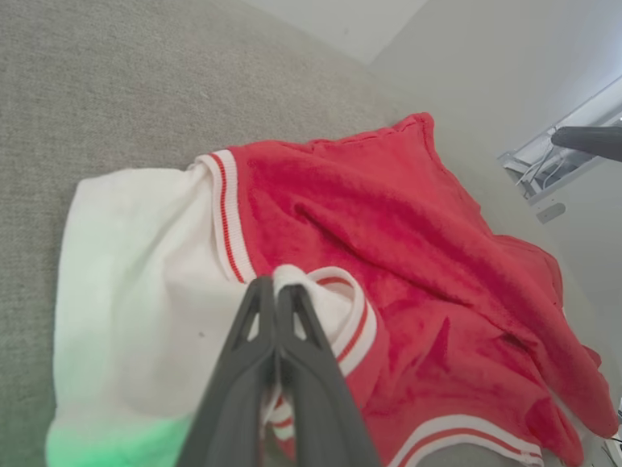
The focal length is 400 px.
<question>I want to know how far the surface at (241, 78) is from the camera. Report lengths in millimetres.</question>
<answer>about 245mm</answer>
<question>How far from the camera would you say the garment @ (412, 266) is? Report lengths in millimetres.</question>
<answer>about 237mm</answer>
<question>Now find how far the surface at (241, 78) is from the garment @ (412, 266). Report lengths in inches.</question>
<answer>about 6.1in</answer>
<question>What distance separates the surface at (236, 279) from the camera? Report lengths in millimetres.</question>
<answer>about 152mm</answer>
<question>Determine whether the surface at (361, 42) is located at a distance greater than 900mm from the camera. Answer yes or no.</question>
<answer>no</answer>
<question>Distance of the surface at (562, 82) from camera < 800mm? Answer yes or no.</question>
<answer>no</answer>
